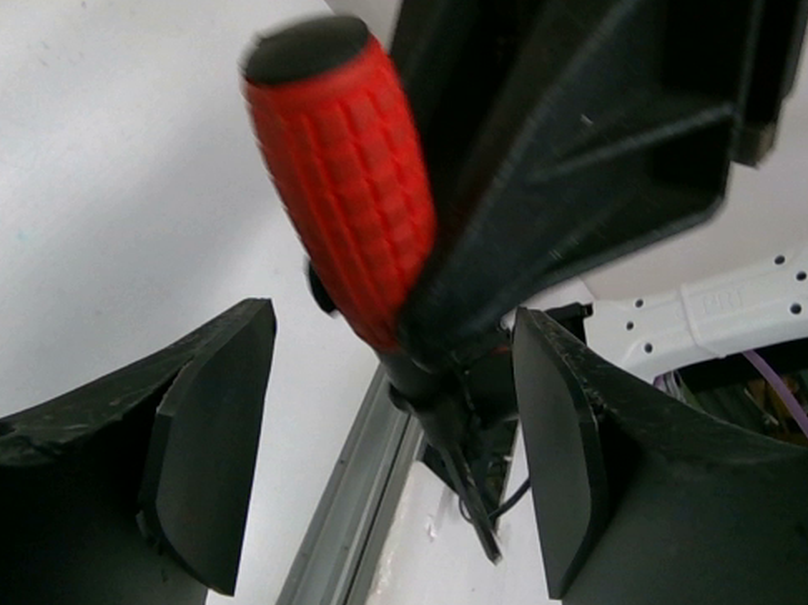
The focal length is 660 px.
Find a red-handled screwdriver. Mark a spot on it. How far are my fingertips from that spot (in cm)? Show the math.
Where the fingertips would meet: at (387, 320), depth ≈ 14.9 cm
Red-handled screwdriver: at (343, 175), depth ≈ 9.1 cm
Forward = object depth − fingertip depth = 9.1 − 14.9 = -5.8 cm
Right of the fingertips ≈ -0.4 cm
Down from the fingertips ≈ -2.7 cm
Total distance = √(forward² + right² + down²) = √((-5.8)² + (-0.4)² + (-2.7)²) = 6.4 cm
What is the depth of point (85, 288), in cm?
37.9
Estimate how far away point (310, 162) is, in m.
0.09
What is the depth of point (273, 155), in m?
0.09
